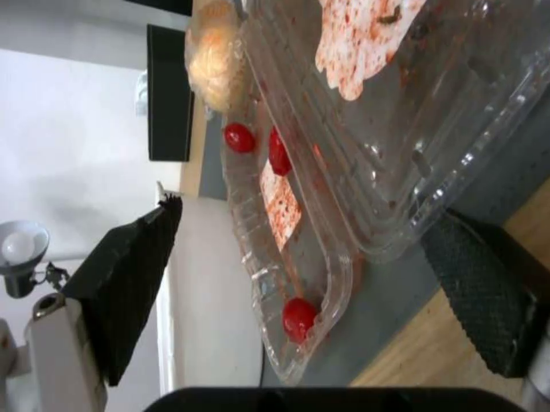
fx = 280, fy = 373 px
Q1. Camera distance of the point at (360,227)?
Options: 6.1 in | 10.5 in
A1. 6.1 in

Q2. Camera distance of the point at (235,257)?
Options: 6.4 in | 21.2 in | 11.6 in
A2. 11.6 in

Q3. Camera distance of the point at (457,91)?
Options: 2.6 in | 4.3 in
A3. 4.3 in

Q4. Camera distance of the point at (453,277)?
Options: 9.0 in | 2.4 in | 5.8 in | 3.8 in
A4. 3.8 in

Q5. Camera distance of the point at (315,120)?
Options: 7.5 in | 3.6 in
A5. 7.5 in

